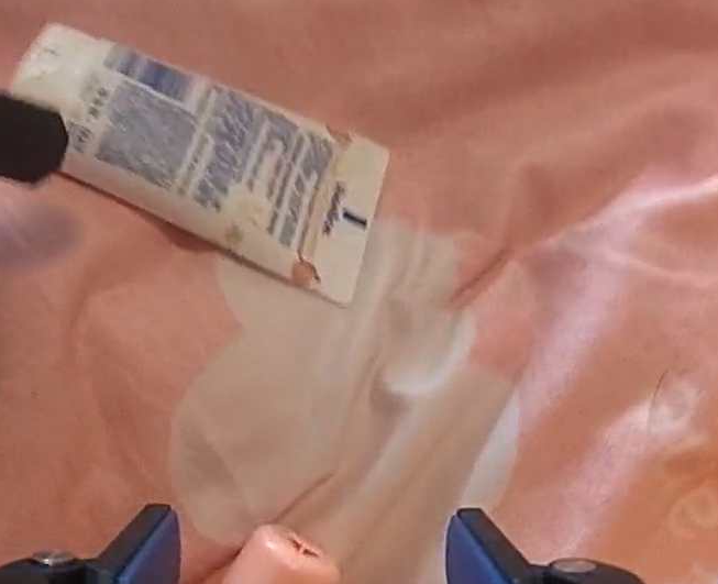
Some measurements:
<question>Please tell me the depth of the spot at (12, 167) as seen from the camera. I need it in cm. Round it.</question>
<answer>17 cm</answer>
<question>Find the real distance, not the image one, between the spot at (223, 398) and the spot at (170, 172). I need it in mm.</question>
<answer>64 mm</answer>
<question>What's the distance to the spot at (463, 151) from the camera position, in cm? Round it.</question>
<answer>25 cm</answer>
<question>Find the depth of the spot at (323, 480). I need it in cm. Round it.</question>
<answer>23 cm</answer>
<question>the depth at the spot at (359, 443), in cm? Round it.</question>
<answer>23 cm</answer>
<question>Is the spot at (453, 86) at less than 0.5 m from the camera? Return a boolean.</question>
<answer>True</answer>
